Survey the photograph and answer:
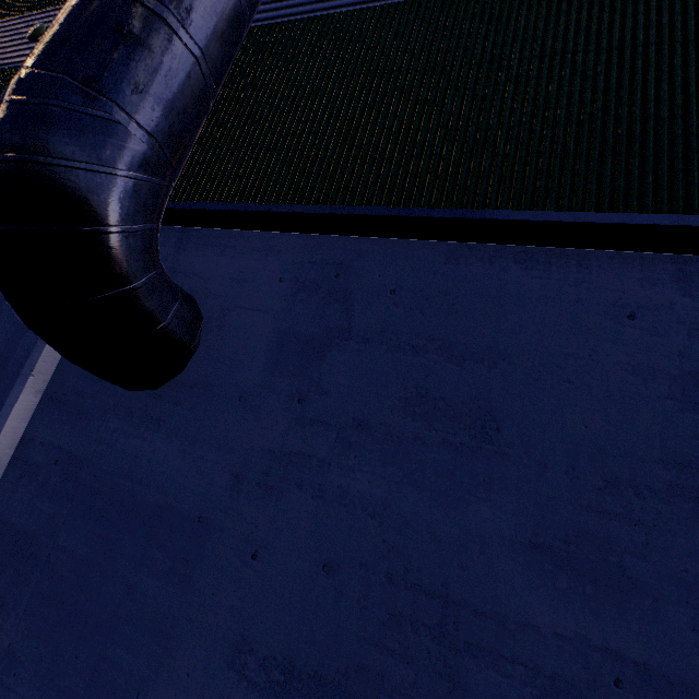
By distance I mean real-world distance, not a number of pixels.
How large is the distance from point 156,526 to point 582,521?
2748 mm

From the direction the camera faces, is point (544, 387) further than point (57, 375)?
No

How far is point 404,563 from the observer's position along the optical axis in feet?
6.71

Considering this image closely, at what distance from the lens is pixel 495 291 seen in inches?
96.3

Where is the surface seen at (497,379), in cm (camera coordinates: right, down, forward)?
(95, 19, 225)

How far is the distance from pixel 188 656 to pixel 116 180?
9.77 ft

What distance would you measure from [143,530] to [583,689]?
2775mm

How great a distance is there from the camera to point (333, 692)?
193cm

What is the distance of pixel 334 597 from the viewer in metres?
2.08

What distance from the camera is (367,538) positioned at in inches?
84.1

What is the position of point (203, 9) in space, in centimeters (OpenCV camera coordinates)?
(-105, -245, 251)

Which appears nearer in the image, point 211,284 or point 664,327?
point 664,327

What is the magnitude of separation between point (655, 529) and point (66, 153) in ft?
12.4

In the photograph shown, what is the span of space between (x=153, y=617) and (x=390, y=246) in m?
3.10

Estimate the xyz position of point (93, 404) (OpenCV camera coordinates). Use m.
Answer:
(-2.23, 0.48, 3.05)

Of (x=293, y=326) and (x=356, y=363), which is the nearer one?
(x=356, y=363)

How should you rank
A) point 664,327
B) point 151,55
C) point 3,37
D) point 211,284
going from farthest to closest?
1. point 3,37
2. point 211,284
3. point 151,55
4. point 664,327

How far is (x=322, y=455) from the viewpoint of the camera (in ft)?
7.80

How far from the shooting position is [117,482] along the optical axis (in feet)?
8.95

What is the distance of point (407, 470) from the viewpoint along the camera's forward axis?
221 centimetres

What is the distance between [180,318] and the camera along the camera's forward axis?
2.77 meters

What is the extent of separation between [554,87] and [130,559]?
4913mm

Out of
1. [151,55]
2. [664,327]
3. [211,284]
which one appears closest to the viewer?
[664,327]
